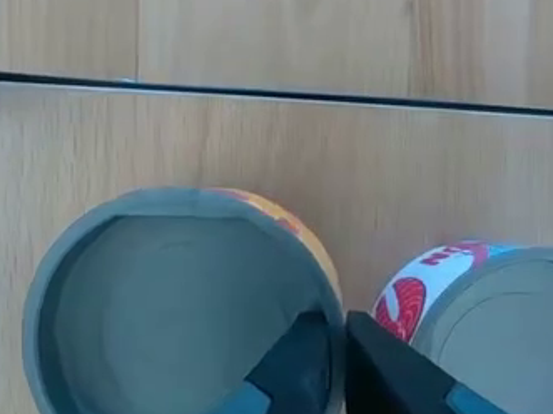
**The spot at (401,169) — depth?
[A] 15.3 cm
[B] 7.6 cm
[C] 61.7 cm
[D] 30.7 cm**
[A]

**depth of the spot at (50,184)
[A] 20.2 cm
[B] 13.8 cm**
[B]

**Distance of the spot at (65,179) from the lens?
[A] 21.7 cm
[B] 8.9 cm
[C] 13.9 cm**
[C]

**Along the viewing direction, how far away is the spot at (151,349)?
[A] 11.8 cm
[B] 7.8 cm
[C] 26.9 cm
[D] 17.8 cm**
[A]

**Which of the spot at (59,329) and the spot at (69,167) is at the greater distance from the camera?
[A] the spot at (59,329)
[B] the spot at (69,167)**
[B]

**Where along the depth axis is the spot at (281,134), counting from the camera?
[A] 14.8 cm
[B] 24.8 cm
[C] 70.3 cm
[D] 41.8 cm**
[A]

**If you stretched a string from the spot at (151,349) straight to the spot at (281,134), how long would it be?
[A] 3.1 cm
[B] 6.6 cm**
[B]

